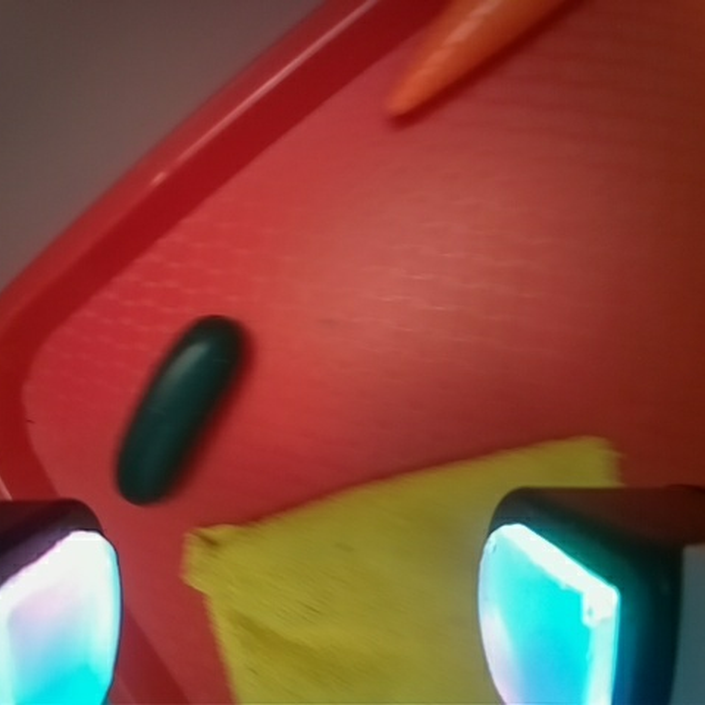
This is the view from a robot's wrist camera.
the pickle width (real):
3 centimeters.
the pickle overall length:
8 centimeters.
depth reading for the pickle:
17 centimeters.
